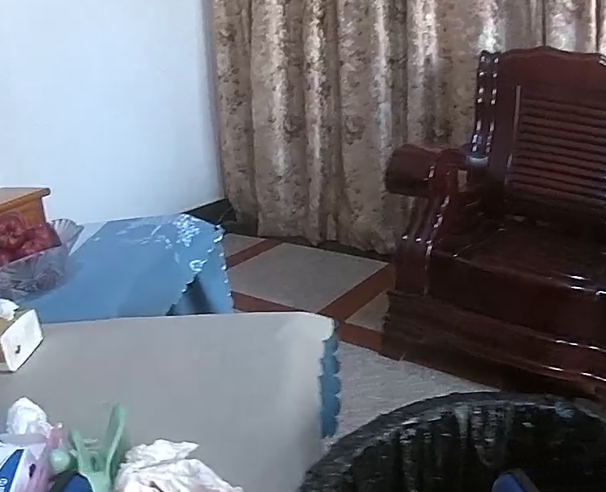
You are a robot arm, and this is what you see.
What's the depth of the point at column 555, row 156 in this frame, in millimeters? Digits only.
1516

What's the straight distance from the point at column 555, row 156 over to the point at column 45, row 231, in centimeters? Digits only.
156.3

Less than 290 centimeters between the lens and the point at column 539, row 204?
Yes

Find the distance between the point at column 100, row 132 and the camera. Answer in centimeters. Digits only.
212.7

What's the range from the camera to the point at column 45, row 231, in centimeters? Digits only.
81.8

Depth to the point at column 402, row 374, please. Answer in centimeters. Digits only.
132.3

